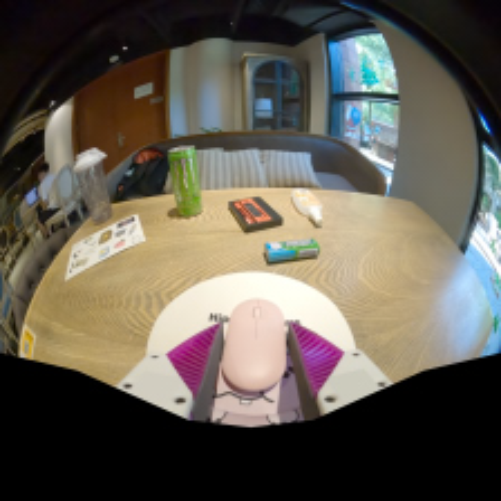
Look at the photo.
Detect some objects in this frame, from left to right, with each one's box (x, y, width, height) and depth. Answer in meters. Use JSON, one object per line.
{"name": "white sticker sheet", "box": [65, 215, 80, 65], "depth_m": 0.369}
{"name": "brown sofa", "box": [107, 132, 280, 67], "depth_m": 1.270}
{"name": "black backpack", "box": [114, 148, 56, 53], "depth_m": 1.040}
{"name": "white round mat", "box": [148, 273, 208, 83], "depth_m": 0.219}
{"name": "striped cushion", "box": [163, 148, 67, 47], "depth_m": 1.106}
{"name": "green drink can", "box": [168, 145, 33, 72], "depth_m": 0.351}
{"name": "striped cushion", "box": [224, 150, 44, 38], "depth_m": 1.105}
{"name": "black red cassette tape", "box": [228, 197, 54, 36], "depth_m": 0.385}
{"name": "striped cushion", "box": [262, 150, 60, 38], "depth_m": 1.095}
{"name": "green blue battery", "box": [264, 239, 56, 23], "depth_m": 0.285}
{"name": "white glue bottle", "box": [291, 188, 31, 40], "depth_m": 0.411}

